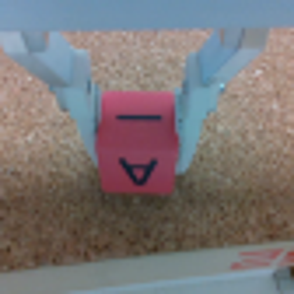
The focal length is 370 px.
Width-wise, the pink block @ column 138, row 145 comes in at 3.5 centimetres.
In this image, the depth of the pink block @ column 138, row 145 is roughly 16.7 centimetres.
